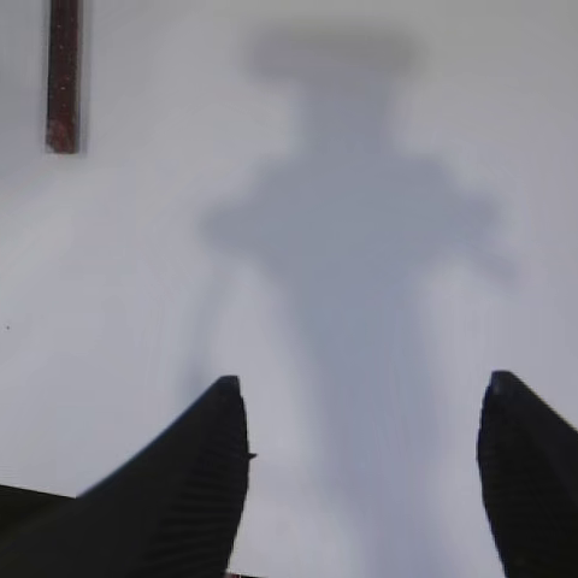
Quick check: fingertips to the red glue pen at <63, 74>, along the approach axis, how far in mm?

242

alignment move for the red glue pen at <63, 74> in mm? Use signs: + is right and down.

[-157, -35]

